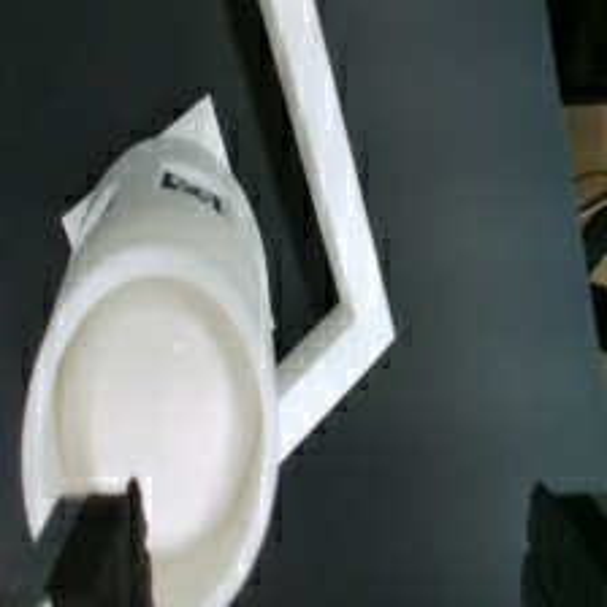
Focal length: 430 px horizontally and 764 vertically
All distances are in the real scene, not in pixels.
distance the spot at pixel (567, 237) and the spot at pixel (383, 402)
16.2 centimetres.
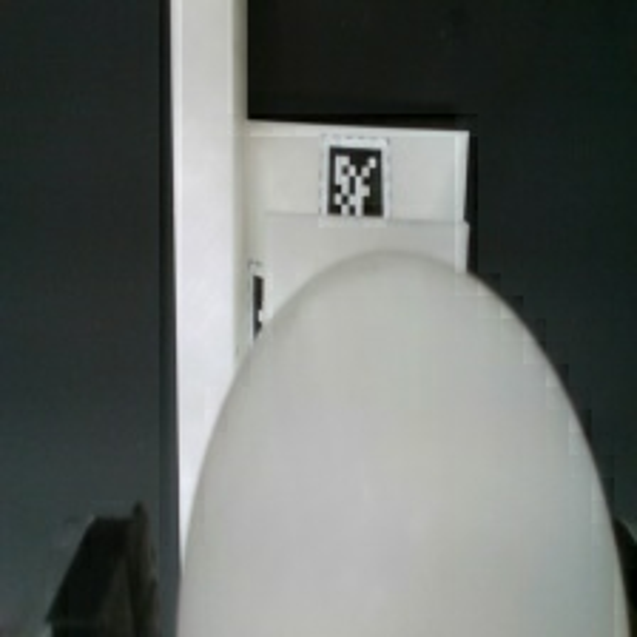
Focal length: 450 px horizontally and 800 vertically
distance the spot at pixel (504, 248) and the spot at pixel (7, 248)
20.6 centimetres.
